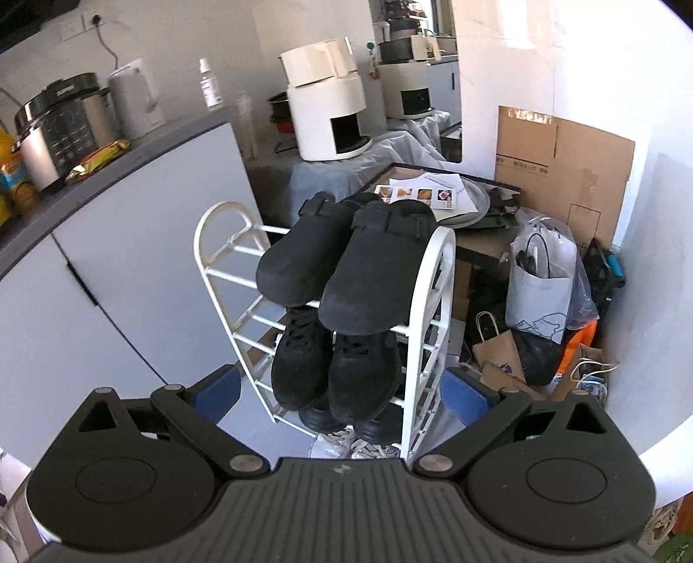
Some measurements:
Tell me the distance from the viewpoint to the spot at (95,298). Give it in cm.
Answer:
53.5 cm
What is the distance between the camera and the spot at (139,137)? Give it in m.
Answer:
0.701 m
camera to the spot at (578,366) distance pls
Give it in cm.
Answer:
59.5 cm
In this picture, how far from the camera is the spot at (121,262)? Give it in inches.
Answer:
22.4 in
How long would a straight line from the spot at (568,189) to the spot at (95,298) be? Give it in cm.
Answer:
126.0 cm
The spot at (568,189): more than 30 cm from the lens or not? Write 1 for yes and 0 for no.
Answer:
1
